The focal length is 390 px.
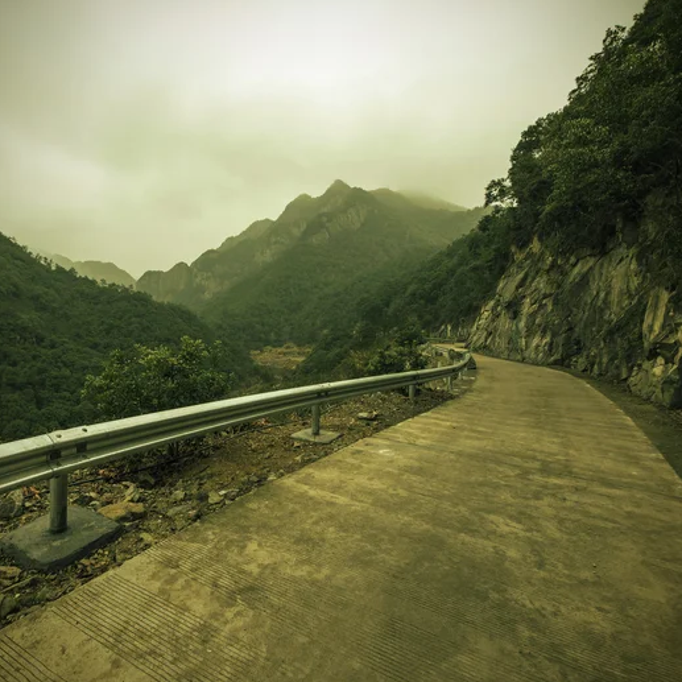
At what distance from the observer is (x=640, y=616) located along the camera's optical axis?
6.47 ft

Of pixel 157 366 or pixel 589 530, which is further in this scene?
pixel 157 366

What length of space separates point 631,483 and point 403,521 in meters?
2.52

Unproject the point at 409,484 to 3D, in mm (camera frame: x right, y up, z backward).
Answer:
(632, -1313, -3548)

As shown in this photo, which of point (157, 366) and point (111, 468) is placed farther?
point (157, 366)

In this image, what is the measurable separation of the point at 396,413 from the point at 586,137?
1325cm

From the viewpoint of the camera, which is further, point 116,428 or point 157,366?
point 157,366

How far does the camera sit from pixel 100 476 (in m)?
3.87

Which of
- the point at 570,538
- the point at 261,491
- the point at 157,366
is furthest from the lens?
the point at 157,366

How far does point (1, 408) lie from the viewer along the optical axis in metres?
47.6

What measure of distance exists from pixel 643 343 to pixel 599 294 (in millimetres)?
7054

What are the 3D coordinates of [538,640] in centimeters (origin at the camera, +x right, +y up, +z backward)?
(94, -141, -181)

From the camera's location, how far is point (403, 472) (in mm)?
3826

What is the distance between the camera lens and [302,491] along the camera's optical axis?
3358mm

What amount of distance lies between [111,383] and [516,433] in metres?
6.54

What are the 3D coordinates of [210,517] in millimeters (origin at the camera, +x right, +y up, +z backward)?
(-955, -1302, -2904)

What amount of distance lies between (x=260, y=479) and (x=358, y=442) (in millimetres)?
1444

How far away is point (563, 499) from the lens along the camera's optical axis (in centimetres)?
333

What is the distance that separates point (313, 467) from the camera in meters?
3.93

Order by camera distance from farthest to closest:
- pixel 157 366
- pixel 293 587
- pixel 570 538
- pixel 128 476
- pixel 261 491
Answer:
1. pixel 157 366
2. pixel 128 476
3. pixel 261 491
4. pixel 570 538
5. pixel 293 587

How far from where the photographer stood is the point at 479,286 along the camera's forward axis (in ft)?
128

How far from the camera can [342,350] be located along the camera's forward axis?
48759 millimetres

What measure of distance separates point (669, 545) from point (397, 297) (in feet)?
216
